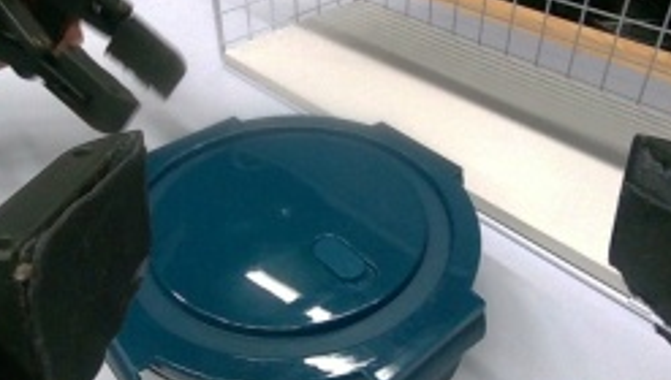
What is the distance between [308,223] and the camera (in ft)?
0.748

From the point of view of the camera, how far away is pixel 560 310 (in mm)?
283

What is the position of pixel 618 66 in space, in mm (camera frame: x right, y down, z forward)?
(214, -94, 444)

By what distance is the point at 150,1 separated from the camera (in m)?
0.580

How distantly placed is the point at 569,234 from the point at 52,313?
27.8 centimetres

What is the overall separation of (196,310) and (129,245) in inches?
4.45

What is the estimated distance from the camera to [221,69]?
18.46 inches

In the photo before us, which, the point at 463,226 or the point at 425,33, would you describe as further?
the point at 425,33

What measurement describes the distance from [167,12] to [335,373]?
46.8cm

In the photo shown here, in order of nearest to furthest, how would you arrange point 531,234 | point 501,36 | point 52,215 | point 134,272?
point 52,215 < point 134,272 < point 531,234 < point 501,36

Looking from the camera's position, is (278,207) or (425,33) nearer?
(278,207)

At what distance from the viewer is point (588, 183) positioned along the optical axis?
333 mm

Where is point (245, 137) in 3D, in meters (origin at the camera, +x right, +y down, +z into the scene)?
(-0.042, -0.025, 0.273)

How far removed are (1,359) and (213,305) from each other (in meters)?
0.133

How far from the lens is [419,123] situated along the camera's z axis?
38.0cm

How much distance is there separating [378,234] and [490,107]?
0.670 feet

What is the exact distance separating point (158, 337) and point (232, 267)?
3.5cm

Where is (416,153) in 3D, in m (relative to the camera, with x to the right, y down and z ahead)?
(0.036, -0.017, 0.262)

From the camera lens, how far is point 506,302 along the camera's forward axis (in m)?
0.287

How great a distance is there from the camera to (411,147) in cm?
26.6

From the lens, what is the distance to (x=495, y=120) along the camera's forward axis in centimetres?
38.3

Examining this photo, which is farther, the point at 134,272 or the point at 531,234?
the point at 531,234

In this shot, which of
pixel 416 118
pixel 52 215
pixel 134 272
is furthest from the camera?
pixel 416 118
